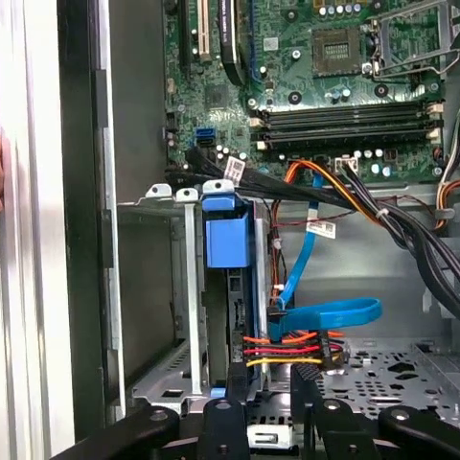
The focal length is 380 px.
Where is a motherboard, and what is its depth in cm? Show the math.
Pixel: (277, 81)
Endpoints: (165, 91), (443, 91)
Size in the image = 443 - 165 = 278 px
Physical size: about 24.7 cm
Depth = focal length * physical size / size in the image = 380 * 24.7 / 278 = 33.8 cm
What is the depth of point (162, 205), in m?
0.241
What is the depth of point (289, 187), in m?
0.280
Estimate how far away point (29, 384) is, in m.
0.400
